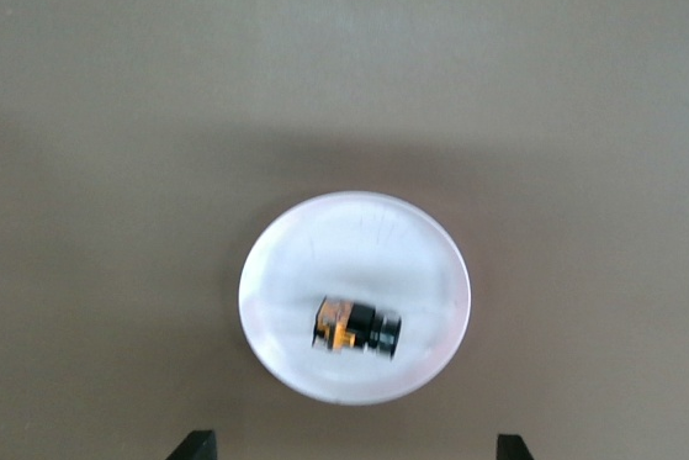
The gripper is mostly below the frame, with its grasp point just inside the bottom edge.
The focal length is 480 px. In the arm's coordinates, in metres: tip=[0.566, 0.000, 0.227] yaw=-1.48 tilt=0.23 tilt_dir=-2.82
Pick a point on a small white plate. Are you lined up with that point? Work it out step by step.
Small white plate: pixel (369, 248)
Going straight down, the gripper lands at: (359, 250)
Offset right in the image ≈ 0.007 m
Offset up in the image ≈ 0.002 m
Image right, in the arm's axes = (cos(yaw), sin(yaw)) = (cos(-1.48), sin(-1.48)) = (0.091, -0.996)
Image up, in the arm's axes = (-sin(yaw), cos(yaw)) = (0.996, 0.091)
Move = offset right × image right + offset up × image up = 0.007 × (0.091, -0.996) + 0.002 × (0.996, 0.091) = (0.003, -0.007) m
Goal = tip + move = (0.566, 0.000) + (0.003, -0.007) = (0.569, -0.007) m
Distance to move = √(0.003² + (-0.007)²) = 0.008 m
Lined up (within 0.02 m)? 0.008 < 0.02, so yes
